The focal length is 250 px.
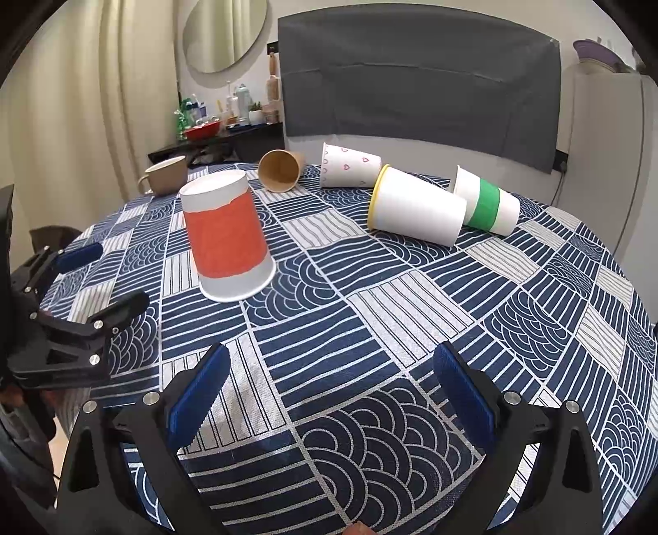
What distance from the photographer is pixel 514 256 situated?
232 millimetres

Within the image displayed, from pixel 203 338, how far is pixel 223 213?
0.300 ft

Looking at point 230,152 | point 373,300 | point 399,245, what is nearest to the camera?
point 373,300

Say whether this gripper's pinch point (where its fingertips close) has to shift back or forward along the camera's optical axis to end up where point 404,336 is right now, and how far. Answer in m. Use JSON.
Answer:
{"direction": "forward", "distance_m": 0.034}

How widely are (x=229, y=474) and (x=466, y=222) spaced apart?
0.323 m

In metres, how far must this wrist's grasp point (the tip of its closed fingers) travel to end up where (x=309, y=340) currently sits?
0.039

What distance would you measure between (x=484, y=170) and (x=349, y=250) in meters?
0.885

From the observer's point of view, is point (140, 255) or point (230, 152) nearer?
point (140, 255)

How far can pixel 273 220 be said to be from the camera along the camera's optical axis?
1.014ft

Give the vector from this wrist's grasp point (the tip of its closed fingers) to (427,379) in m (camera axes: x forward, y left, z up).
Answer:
(0.007, -0.059, -0.028)

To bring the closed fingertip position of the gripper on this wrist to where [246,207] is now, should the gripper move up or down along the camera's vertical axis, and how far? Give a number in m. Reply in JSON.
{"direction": "up", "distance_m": 0.085}

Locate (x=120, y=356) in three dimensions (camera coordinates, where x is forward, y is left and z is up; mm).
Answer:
(146, 168, -67)

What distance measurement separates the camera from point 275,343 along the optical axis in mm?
163

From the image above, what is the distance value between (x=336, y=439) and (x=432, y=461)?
0.173 feet

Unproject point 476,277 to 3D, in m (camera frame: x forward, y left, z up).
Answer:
(0.205, -0.136, -0.003)

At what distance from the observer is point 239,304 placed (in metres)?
0.194

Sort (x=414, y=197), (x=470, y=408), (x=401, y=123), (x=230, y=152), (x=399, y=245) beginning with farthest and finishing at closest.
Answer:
(x=230, y=152)
(x=401, y=123)
(x=399, y=245)
(x=414, y=197)
(x=470, y=408)

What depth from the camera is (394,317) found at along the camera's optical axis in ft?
0.583

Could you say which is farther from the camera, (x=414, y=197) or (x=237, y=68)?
(x=237, y=68)

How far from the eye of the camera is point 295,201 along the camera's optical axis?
0.358m

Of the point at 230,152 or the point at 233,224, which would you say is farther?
the point at 230,152

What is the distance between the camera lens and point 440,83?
2.165 feet

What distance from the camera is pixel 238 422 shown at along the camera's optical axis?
0.118 metres

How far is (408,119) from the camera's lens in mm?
798

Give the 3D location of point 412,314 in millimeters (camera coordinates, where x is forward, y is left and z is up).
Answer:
(179, -62, -30)

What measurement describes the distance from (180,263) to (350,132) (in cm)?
91.7

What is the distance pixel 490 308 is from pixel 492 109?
2.975 ft
